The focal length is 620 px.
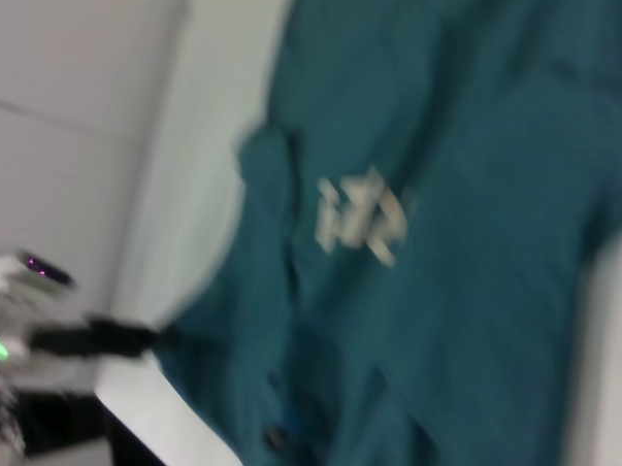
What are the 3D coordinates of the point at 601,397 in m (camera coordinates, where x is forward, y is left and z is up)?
(0.273, -0.127, -0.072)

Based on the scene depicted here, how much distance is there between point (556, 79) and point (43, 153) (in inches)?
32.67

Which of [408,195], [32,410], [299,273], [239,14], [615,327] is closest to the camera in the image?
[615,327]

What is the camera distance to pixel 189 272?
738 mm

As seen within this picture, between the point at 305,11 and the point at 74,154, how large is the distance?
54.0cm

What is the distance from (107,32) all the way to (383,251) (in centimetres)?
77.2

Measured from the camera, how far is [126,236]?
1.021 metres

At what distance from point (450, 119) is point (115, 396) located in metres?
0.666

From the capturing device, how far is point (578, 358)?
0.280 meters

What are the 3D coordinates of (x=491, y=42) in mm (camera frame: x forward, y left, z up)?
(365, -104, 110)

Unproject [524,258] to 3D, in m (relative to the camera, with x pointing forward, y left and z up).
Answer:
(0.304, -0.104, -0.012)

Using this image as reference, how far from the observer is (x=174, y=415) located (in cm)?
68.0

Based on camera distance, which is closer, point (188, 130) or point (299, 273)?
point (299, 273)

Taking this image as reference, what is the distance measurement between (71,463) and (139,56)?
1.525 metres

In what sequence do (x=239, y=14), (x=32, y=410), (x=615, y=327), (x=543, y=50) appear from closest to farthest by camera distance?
(x=615, y=327), (x=543, y=50), (x=239, y=14), (x=32, y=410)

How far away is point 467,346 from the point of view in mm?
319

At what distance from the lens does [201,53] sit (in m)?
0.887

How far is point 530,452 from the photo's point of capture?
28.1 cm

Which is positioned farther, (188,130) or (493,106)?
(188,130)

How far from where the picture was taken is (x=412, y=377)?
34.1 cm

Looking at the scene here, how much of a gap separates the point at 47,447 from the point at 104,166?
1273mm

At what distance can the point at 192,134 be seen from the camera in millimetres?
844

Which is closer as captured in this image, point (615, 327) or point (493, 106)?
point (615, 327)
